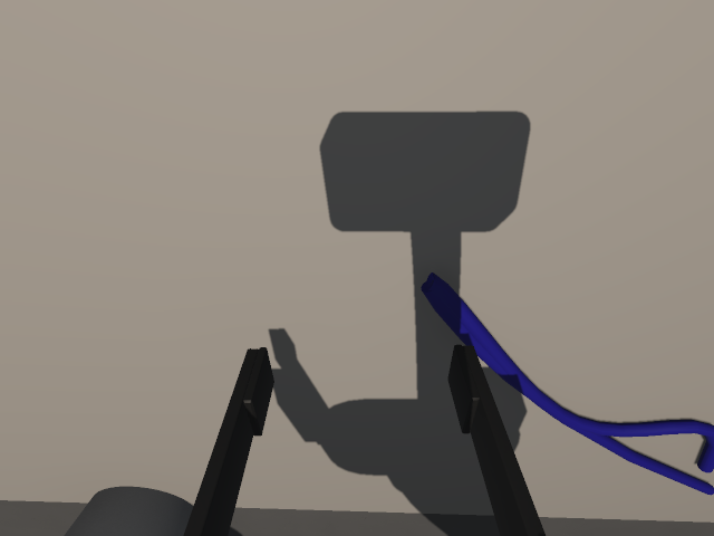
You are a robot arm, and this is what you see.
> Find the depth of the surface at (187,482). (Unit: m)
about 0.202 m
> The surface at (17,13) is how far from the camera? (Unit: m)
about 0.075 m
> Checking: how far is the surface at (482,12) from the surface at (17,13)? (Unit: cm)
about 10.0 cm
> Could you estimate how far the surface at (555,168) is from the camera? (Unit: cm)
about 9.4 cm
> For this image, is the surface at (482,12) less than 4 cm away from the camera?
nope
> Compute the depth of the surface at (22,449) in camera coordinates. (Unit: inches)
about 7.2 in
